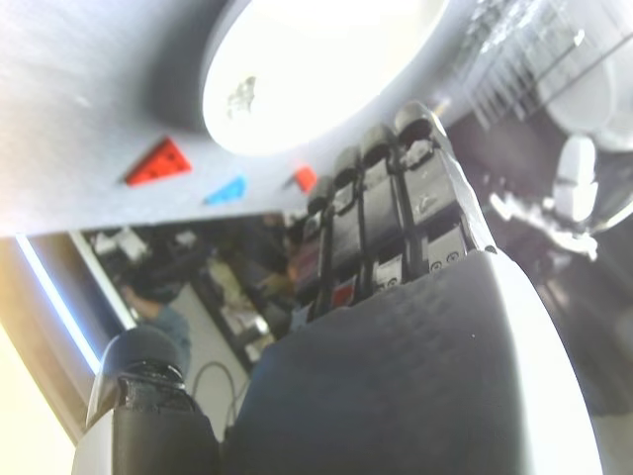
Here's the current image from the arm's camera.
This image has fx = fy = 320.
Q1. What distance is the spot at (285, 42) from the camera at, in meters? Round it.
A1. 0.22 meters

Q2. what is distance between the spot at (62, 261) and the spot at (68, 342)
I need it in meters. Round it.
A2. 0.13 meters

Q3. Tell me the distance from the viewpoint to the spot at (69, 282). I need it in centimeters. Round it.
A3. 49 centimeters

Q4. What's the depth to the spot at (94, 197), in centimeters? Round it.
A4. 25 centimeters

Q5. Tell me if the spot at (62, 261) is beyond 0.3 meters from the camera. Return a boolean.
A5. true

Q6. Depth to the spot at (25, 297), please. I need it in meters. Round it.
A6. 0.43 meters

